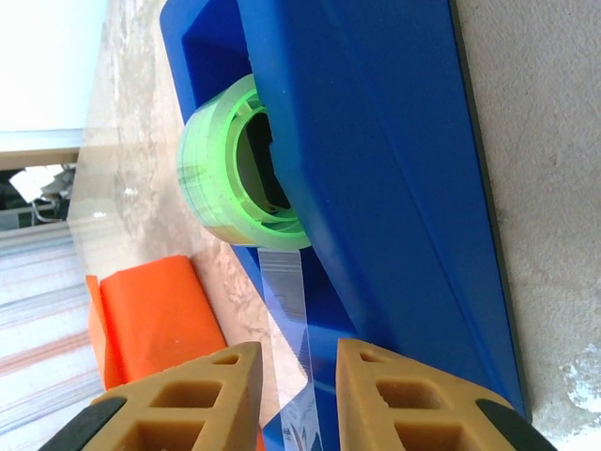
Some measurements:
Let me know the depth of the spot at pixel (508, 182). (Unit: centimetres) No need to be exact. ~11 centimetres
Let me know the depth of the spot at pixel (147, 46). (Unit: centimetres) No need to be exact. ~29 centimetres
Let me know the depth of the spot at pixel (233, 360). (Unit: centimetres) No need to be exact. ~8 centimetres
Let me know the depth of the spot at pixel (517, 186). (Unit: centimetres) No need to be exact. ~11 centimetres
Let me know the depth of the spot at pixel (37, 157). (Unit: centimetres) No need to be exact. ~66 centimetres
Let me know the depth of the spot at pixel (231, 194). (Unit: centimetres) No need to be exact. ~8 centimetres
